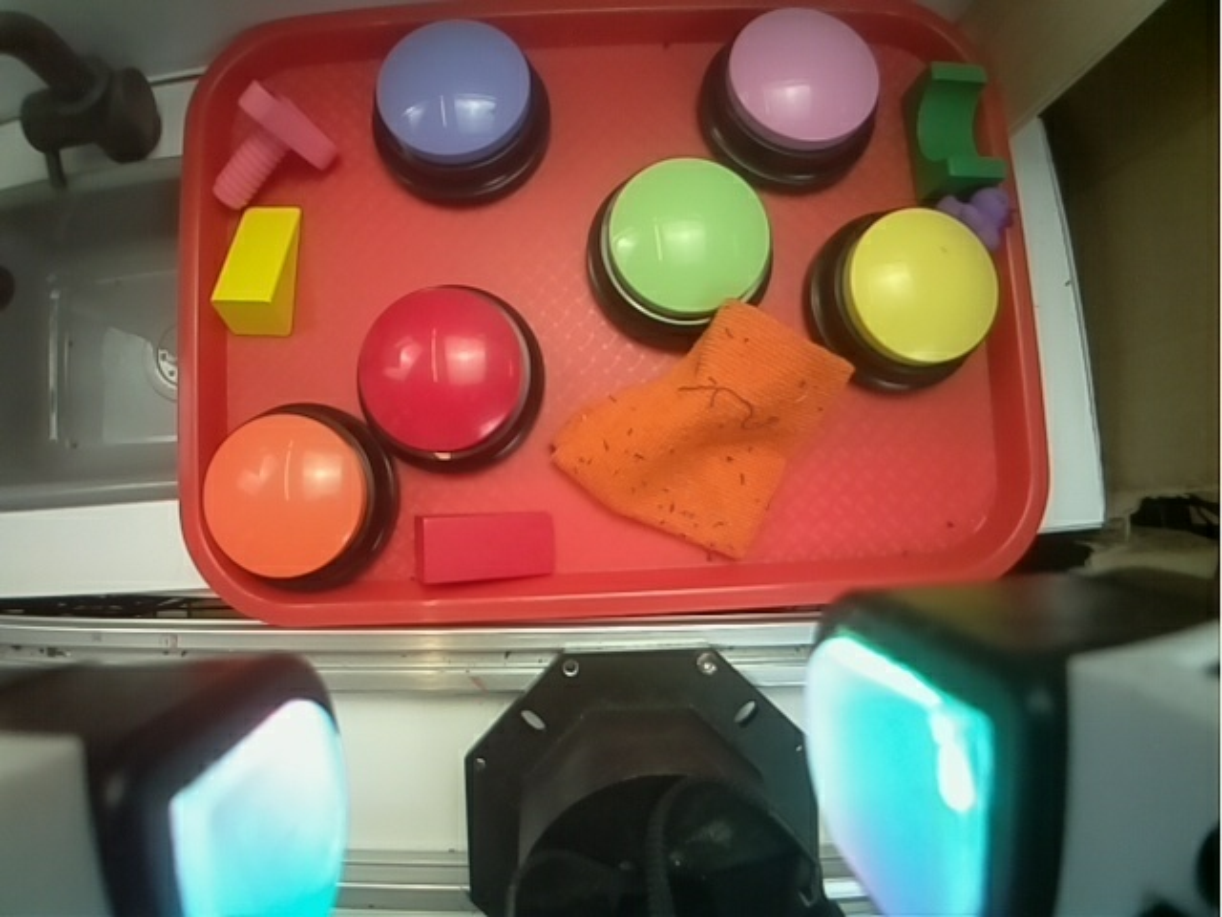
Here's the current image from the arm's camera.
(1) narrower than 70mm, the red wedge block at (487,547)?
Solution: yes
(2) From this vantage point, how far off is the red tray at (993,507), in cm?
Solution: approximately 29.8cm
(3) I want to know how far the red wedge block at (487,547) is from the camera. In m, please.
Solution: approximately 0.289m
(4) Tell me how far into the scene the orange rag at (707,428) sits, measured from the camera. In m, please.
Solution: approximately 0.268m
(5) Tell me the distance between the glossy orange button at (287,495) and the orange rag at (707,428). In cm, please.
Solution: approximately 18.3cm
